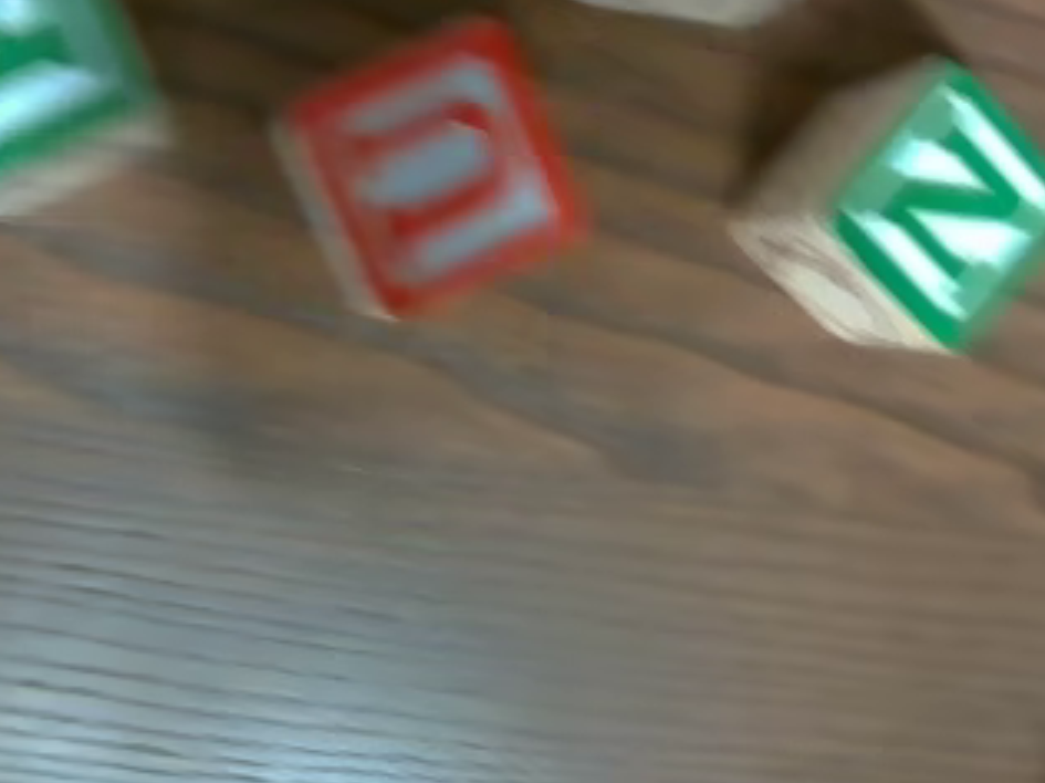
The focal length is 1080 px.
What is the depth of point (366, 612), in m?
0.179
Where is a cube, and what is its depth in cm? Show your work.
Pixel: (416, 141)
Endpoints: (378, 57), (482, 283)
Span in the image = √((482 − 378)² + (283 − 57)²) = 249 px
Real span ≈ 3.1 cm
Depth = focal length × real span ÷ span in the image = 1080 × 3.1 ÷ 249 = 13.4 cm
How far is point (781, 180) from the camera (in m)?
0.168
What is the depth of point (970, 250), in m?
0.151
